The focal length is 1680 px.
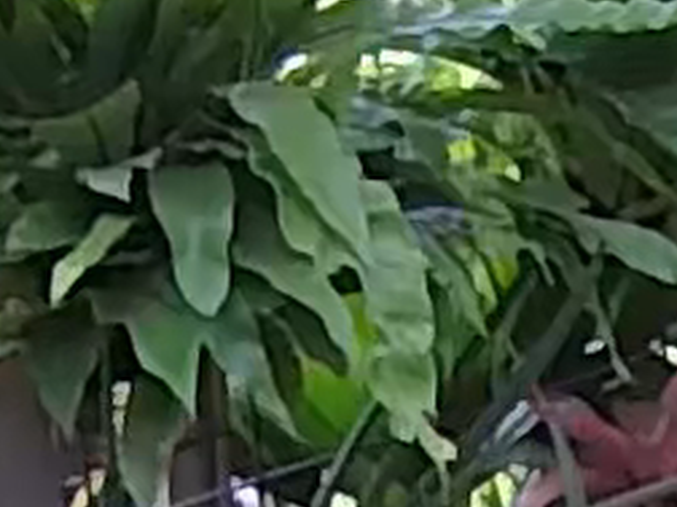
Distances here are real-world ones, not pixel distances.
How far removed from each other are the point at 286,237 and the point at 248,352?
8.2 centimetres

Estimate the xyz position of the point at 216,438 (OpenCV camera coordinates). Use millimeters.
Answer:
(-114, 175, 1615)

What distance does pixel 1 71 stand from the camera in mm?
1159

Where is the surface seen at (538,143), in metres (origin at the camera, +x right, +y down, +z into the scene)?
(0.168, -0.093, 1.402)

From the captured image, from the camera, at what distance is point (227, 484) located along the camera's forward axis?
162.9 cm

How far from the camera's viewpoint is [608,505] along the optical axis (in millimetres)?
1322

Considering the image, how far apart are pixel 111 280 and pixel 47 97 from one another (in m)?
0.135

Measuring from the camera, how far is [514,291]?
1270 mm

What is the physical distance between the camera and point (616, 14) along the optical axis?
105.3 centimetres

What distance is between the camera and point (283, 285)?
3.423ft

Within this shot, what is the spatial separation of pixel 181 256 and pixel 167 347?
5.6cm

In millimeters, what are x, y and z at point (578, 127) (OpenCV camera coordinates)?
(206, -108, 1427)

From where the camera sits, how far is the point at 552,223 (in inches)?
47.59

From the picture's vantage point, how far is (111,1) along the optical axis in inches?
43.76

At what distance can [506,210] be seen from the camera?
121.1cm

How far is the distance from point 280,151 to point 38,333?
0.202 meters
